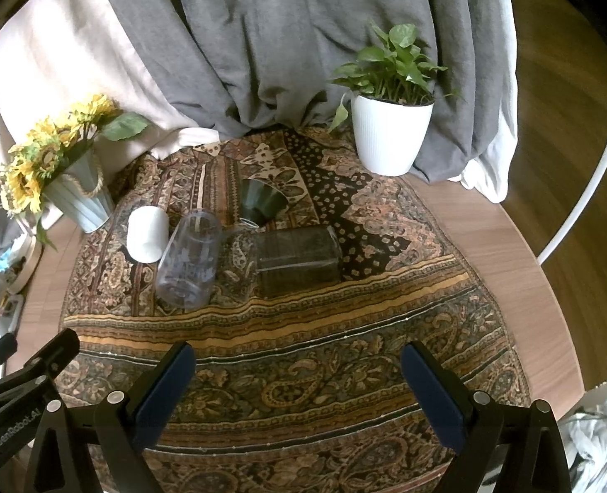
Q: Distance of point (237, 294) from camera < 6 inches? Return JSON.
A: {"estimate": false}
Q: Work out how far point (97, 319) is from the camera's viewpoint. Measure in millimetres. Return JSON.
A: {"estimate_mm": 283}
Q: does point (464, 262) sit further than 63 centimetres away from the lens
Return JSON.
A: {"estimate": false}
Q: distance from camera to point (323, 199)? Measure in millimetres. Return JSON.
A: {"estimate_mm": 407}
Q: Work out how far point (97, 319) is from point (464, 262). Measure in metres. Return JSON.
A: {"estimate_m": 0.554}
